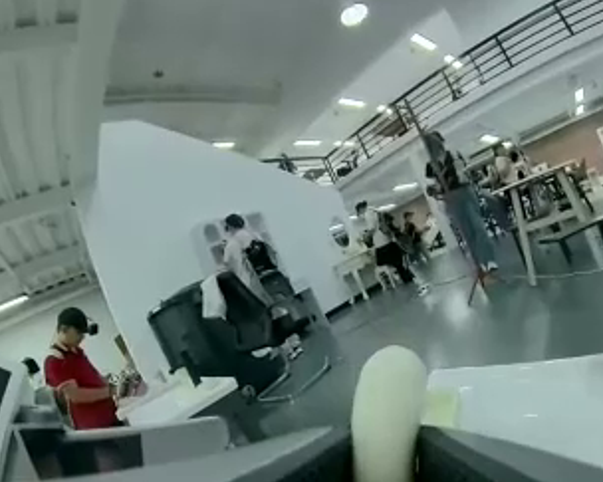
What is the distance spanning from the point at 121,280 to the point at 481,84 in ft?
21.69

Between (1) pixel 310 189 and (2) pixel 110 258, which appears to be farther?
(1) pixel 310 189

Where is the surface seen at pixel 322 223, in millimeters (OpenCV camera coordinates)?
(352, -312, 5236)

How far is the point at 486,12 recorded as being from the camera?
14.884 ft

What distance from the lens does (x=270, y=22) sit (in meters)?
5.49

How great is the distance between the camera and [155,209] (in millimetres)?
3399

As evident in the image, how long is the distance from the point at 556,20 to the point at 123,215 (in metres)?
7.05

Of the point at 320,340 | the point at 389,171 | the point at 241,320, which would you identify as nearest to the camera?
the point at 241,320

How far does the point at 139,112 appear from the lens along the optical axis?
265.30 inches

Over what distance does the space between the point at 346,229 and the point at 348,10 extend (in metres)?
4.06

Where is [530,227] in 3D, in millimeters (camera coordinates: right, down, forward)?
(1496, -132, 1609)

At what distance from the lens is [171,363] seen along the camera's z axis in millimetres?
2443

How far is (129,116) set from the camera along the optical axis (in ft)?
22.04

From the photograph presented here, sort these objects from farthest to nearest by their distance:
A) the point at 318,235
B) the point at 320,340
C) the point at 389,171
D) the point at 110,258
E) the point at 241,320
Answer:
the point at 389,171 > the point at 318,235 > the point at 320,340 > the point at 110,258 > the point at 241,320

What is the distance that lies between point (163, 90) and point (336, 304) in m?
5.99

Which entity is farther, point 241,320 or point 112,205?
point 112,205

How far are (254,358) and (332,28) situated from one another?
21.406 feet

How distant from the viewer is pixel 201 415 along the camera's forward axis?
95.5cm

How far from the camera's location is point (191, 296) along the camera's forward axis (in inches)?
91.47

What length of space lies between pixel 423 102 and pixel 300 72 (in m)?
3.07

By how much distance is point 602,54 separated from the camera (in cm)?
303.4

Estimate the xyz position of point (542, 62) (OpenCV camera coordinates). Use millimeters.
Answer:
(3931, -3340, 3791)

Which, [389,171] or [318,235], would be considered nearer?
[318,235]
